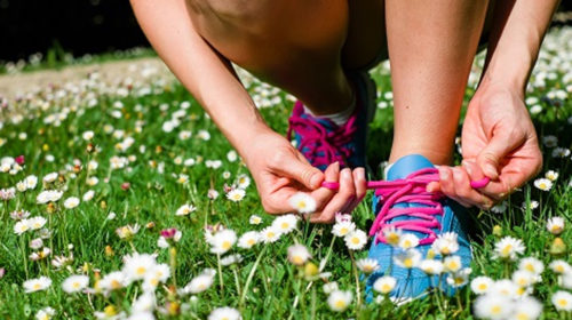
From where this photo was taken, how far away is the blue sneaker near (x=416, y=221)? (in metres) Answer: approx. 1.30 meters
